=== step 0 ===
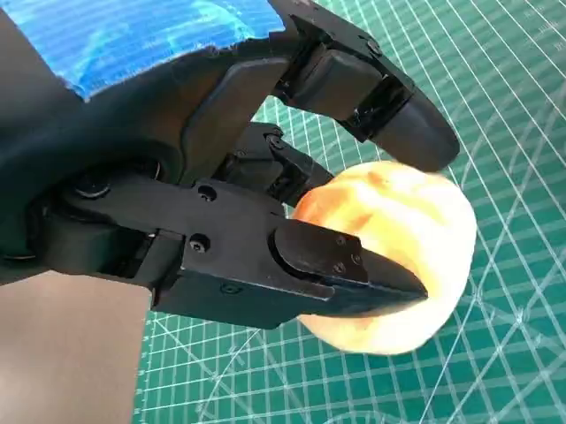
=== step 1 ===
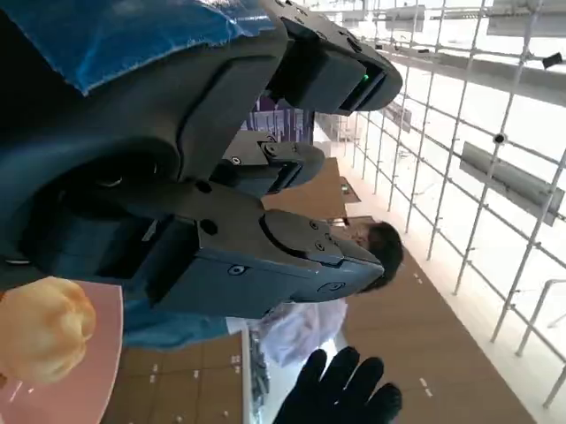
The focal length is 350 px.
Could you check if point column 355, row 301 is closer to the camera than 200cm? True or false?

False

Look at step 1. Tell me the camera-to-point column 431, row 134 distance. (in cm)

328.6cm

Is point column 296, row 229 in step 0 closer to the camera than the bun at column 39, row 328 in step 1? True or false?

True

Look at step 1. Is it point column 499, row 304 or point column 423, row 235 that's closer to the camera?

Point column 499, row 304

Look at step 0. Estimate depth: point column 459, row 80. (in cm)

17.7cm

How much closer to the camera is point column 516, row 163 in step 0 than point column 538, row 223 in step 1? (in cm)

208.5cm

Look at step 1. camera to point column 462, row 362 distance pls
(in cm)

200.2cm

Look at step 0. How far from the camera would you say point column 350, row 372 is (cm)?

13.9cm

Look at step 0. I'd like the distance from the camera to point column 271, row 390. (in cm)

15.3cm

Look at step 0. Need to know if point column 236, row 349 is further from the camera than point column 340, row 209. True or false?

True

